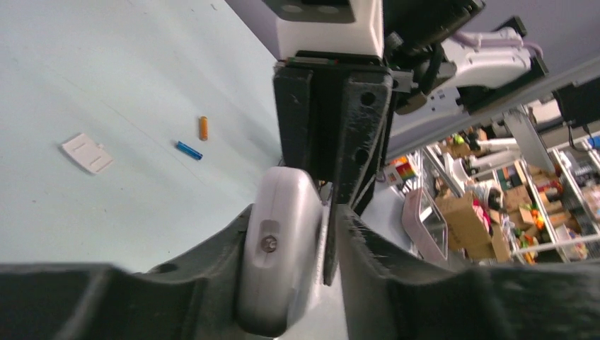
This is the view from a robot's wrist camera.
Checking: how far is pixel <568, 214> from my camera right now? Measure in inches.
Approximately 138.4 in.
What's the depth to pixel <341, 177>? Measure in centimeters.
Somewhere near 17.7 cm.
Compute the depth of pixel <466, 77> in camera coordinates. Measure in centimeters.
That's 34.4 cm.
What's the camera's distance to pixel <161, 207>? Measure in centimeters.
Depth: 42.0 cm.
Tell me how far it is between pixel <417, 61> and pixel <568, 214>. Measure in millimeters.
Somewhere around 4474 mm.
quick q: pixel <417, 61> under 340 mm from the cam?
Yes
